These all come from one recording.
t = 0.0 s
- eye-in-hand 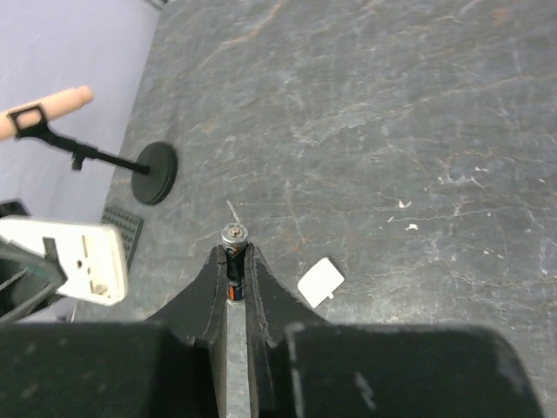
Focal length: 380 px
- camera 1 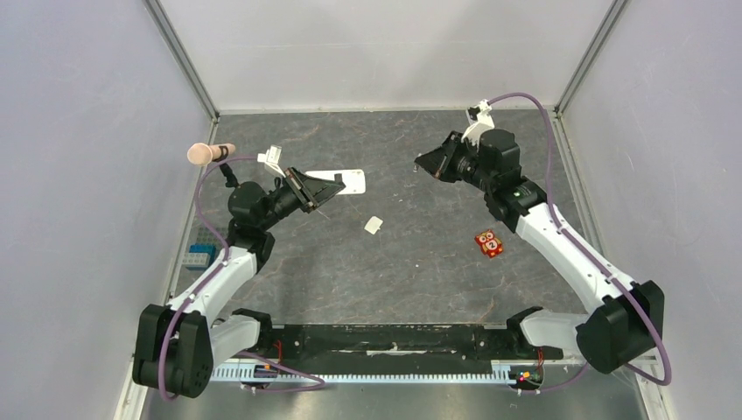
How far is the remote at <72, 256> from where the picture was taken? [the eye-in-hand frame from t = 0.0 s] Approx. 25 cm
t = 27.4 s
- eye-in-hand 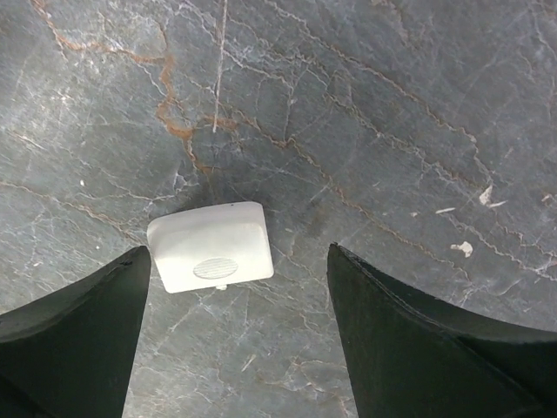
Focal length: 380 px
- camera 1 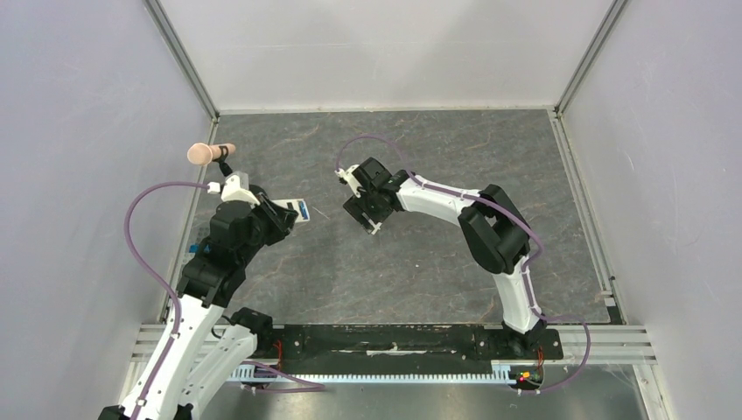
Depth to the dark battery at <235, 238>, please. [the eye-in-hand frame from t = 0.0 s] Approx. 13 cm
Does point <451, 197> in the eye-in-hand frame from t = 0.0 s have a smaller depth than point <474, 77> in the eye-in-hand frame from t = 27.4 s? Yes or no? No
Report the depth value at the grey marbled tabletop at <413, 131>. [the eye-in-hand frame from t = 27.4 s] Approx. 15 cm
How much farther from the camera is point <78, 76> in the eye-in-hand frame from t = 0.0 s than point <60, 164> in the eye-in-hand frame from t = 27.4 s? 56 cm
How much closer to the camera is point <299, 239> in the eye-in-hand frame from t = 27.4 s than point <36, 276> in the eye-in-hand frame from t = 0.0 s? 10 cm
